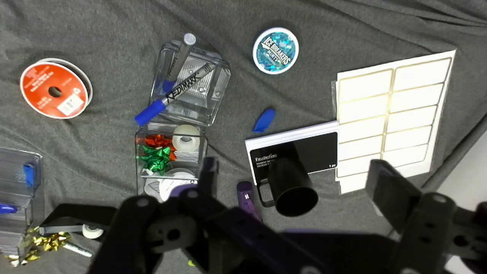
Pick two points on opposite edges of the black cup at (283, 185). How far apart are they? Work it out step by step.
Physical span ≈ 11.8 cm
Edges: (272, 162), (297, 215)
Apparent span = √((297 − 272)² + (215 − 162)²) = 59 px
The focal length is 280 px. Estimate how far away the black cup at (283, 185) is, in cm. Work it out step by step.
Depth = focal length × physical span ÷ apparent span = 280 × 11.8 ÷ 59 = 56.0 cm
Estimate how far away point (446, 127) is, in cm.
61.8
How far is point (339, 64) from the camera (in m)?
0.510
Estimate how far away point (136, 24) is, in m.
0.440
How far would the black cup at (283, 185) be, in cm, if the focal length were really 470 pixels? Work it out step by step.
Depth = focal length × physical span ÷ apparent span = 470 × 11.8 ÷ 59 = 94.0 cm
